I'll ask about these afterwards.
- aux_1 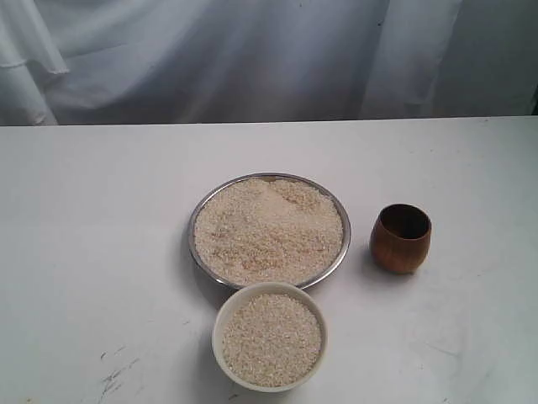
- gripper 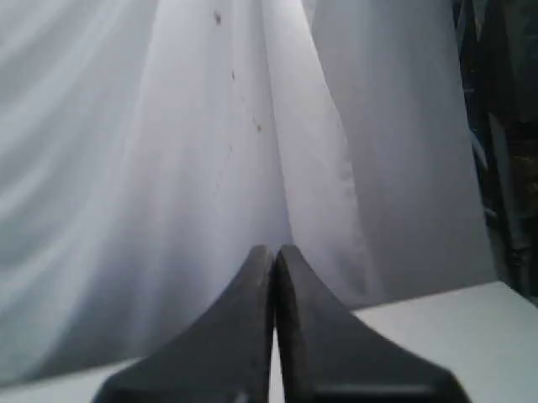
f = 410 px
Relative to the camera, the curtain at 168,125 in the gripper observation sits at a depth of 68.3 centimetres.
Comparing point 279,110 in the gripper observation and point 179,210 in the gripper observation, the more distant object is point 279,110 in the gripper observation.
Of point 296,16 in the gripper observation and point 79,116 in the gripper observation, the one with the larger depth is point 296,16 in the gripper observation.
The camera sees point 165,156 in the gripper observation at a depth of 68.6 centimetres.
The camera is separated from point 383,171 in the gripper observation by 86.9 centimetres.
